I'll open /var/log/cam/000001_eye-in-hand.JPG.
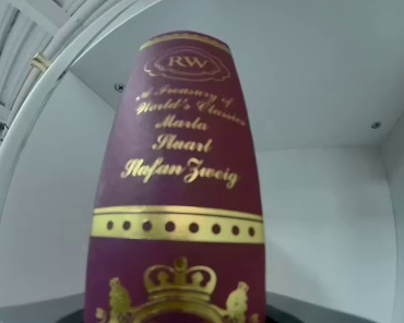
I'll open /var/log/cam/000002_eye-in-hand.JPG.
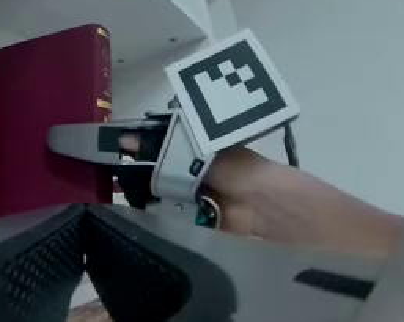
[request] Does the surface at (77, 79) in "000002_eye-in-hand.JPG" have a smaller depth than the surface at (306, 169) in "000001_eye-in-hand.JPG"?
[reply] Yes
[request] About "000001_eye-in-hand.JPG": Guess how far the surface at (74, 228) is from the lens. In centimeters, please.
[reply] 13
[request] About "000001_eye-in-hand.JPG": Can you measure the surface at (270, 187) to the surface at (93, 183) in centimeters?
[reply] 24
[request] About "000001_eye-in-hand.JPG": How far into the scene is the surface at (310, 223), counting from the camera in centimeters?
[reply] 20
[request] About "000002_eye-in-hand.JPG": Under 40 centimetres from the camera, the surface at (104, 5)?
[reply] Yes
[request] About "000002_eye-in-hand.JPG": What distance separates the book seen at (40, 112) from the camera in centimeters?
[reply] 19
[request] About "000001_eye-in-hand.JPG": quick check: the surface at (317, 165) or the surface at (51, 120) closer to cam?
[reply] surface at (51, 120)
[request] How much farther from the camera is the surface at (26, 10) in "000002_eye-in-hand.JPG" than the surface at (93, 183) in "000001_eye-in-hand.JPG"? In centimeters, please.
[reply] 6
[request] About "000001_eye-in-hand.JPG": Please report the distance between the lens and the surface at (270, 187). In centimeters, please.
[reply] 24
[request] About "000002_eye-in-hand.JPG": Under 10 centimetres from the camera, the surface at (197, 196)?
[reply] No
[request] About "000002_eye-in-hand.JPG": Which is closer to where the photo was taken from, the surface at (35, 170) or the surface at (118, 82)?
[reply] surface at (35, 170)
